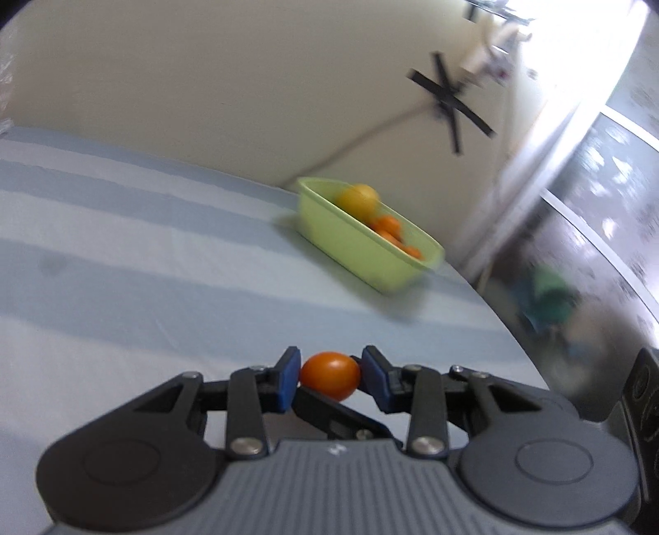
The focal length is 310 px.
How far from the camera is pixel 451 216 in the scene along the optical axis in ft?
2.02

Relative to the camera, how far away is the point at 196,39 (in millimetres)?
242

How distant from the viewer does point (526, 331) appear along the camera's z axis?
0.55m

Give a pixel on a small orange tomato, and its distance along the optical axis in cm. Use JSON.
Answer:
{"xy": [328, 375], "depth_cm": 13.1}

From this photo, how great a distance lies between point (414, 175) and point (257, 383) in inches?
19.38

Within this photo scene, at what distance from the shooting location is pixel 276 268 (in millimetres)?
244

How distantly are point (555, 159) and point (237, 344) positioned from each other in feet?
2.28

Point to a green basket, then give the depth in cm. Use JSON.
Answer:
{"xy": [349, 243], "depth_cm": 29.2}

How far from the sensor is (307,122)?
0.38 meters

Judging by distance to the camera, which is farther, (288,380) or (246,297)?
(246,297)

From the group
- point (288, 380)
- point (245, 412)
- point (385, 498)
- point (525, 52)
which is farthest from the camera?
point (525, 52)

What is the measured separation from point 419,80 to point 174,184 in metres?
0.37

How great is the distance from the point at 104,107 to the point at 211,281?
293 mm

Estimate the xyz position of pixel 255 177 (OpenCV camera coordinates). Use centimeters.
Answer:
(-11.2, -14.8, 40.6)

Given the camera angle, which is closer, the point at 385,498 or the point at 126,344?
the point at 385,498

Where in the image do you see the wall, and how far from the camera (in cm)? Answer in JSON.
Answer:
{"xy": [384, 82], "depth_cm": 36.5}

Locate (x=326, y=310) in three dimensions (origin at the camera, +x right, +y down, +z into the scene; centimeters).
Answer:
(-0.7, 2.1, 23.5)

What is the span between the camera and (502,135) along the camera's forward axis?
502 mm

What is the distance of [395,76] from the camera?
362 millimetres

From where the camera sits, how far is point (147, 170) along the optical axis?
0.26m
